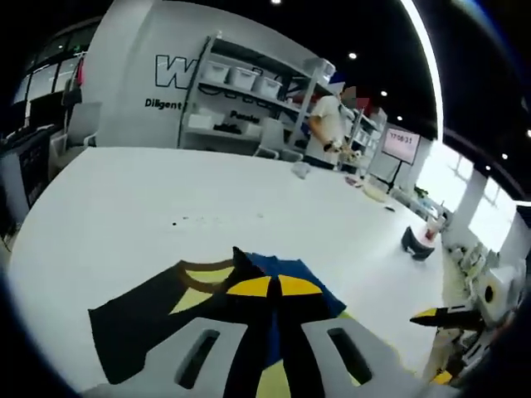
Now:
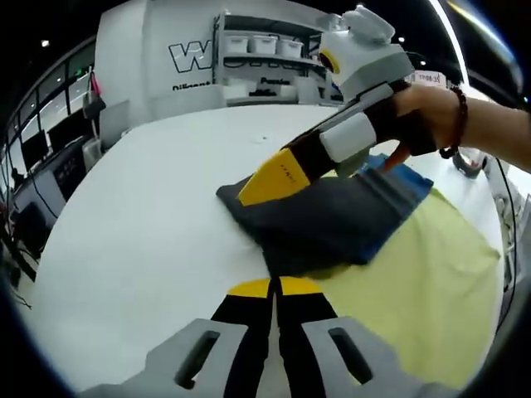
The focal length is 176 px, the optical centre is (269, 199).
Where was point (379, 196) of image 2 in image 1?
hidden
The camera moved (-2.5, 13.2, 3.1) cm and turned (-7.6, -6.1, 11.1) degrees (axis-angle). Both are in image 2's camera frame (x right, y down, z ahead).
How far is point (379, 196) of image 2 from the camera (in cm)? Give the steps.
In image 1: hidden, so can't triangulate
Estimated depth ~ 20.6 cm
